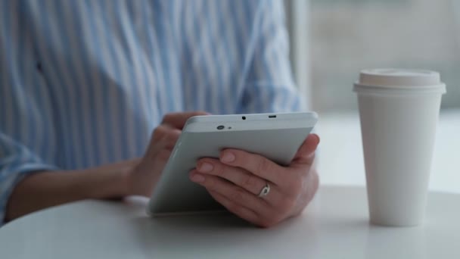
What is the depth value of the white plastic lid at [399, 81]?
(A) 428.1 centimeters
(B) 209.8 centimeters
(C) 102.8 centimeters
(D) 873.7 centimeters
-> (C) 102.8 centimeters
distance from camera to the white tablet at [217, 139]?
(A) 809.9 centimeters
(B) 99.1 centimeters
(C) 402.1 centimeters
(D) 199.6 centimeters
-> (B) 99.1 centimeters
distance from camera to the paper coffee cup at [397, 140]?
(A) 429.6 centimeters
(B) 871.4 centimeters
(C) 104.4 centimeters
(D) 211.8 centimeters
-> (C) 104.4 centimeters
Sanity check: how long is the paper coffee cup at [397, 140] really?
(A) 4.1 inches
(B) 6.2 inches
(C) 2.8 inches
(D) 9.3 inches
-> (B) 6.2 inches
